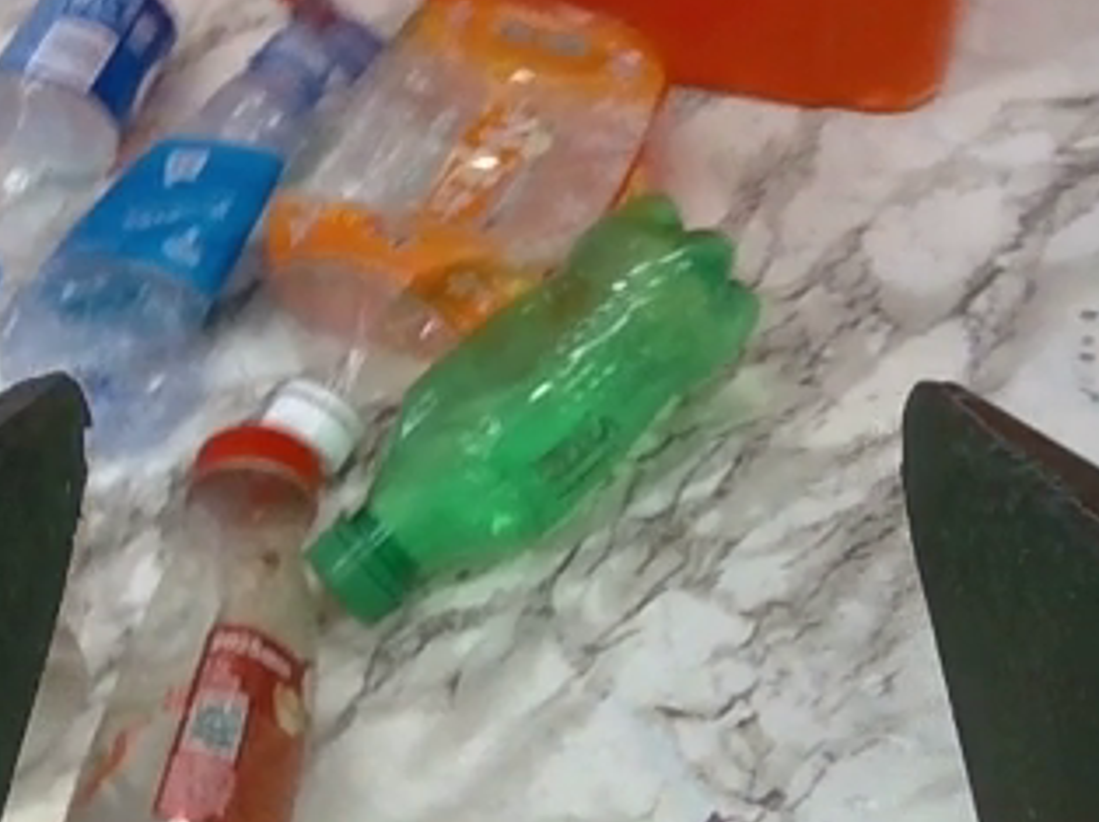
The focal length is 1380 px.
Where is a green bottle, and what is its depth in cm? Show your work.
Location: (530, 414)
Edges: (337, 600), (719, 234)
Size in pixels = sqrt((719 - 337)^2 + (600 - 234)^2) = 529 px
Real size ≈ 15.9 cm
Distance from the camera = focal length * real size / size in pixels = 1380 * 15.9 / 529 = 41.5 cm
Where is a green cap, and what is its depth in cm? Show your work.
Location: (358, 564)
Edges: (333, 529), (393, 606)
Size in pixels = sqrt((393 - 333)^2 + (606 - 529)^2) = 98 px
Real size ≈ 2.9 cm
Distance from the camera = focal length * real size / size in pixels = 1380 * 2.9 / 98 = 40.8 cm
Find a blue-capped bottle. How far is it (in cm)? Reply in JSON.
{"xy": [33, 138], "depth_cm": 53.4}
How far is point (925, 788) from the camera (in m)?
0.367
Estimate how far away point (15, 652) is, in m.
0.130
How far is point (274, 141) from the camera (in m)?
0.522
